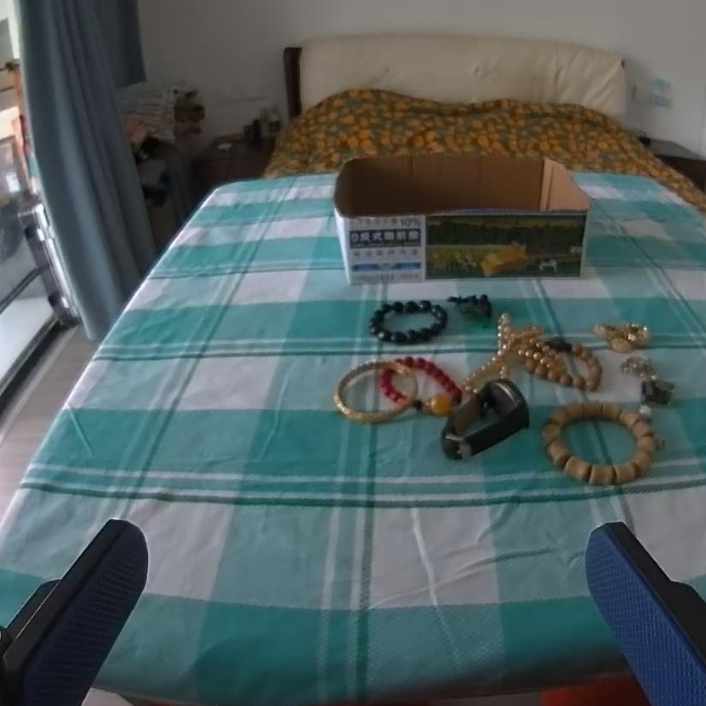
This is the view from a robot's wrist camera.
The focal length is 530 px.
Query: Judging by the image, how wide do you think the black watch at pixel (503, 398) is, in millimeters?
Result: 68 mm
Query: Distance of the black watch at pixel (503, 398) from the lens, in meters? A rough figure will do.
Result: 0.37 m
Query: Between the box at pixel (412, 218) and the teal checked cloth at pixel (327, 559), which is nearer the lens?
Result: the teal checked cloth
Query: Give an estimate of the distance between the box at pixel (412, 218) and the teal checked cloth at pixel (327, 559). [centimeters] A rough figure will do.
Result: 36 cm
